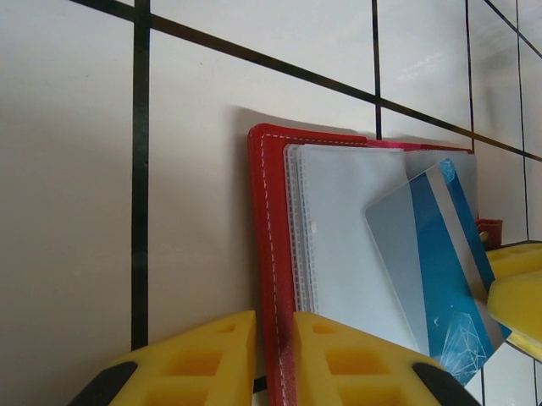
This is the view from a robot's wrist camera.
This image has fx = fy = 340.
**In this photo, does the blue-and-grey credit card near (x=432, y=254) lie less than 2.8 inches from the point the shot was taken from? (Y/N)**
N

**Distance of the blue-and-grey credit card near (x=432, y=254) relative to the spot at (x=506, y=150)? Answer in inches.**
about 6.5 inches

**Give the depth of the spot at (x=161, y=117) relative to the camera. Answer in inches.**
about 3.3 inches

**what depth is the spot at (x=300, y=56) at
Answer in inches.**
about 4.6 inches

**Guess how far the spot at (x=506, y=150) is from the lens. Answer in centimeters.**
about 24.1 centimeters

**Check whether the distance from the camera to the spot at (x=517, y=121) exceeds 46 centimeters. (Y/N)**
N

